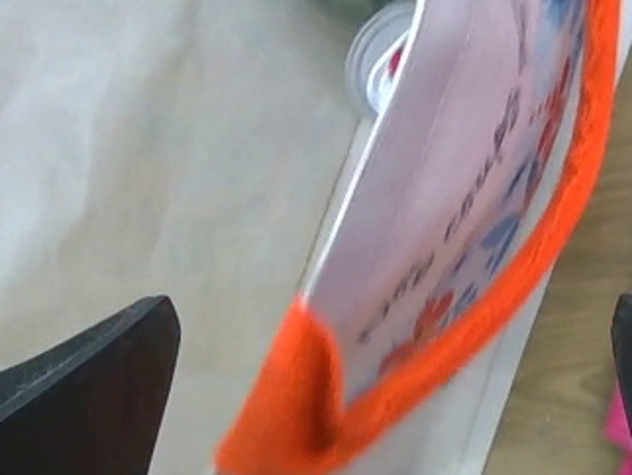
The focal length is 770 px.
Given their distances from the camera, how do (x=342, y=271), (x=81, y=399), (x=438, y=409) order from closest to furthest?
1. (x=81, y=399)
2. (x=342, y=271)
3. (x=438, y=409)

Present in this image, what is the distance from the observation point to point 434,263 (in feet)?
0.770

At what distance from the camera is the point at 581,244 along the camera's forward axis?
1.231 feet

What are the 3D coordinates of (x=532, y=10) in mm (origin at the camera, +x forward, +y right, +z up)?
(236, 69, 72)

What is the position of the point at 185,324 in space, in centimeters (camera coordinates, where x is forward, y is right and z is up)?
(37.7, -6.0, -4.1)

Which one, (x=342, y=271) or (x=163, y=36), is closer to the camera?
(x=342, y=271)

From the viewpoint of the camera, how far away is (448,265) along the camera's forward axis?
0.247m

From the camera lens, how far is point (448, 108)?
0.180 metres

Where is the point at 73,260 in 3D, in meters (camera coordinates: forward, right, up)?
(0.312, -0.092, -0.008)

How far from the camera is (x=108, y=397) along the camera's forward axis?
0.406ft

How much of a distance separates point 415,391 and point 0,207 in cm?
16.9

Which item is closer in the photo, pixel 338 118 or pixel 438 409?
pixel 438 409

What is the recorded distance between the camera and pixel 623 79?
0.379m

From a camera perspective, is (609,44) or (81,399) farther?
(609,44)

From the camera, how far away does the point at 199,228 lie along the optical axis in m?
0.374

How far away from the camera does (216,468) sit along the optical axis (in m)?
0.161

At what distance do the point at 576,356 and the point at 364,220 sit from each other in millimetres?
241

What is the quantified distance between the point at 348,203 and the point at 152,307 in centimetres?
4.3

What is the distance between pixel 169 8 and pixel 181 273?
0.119 meters

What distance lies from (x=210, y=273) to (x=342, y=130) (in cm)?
11.6

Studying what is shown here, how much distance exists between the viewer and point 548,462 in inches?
14.37

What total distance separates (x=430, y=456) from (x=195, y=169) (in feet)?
0.586

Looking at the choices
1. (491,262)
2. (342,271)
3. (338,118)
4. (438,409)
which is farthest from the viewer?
(338,118)
